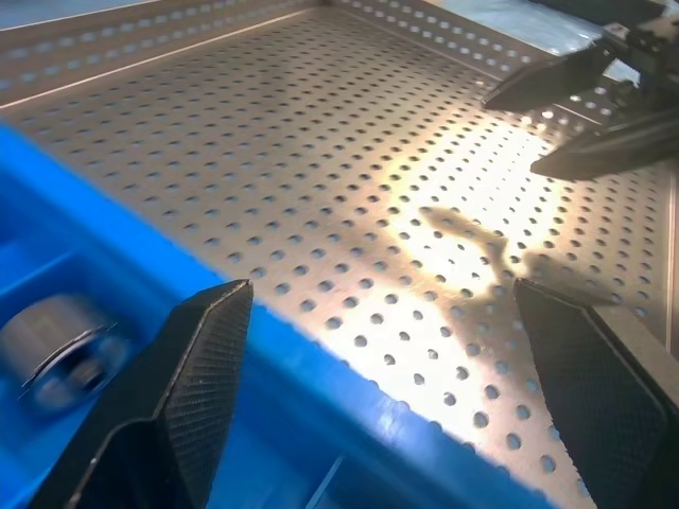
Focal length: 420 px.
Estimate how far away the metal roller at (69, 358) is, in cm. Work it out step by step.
Actual size ≈ 3.3 cm
Edge pixels: (36, 303), (90, 393)
Apparent size = √((90 - 36)² + (393 - 303)²) = 105 px
Depth = focal length · actual size / apparent size = 420 · 3.3 / 105 = 13.2 cm
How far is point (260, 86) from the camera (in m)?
0.328
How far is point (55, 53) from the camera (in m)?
0.273
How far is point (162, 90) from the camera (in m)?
0.302
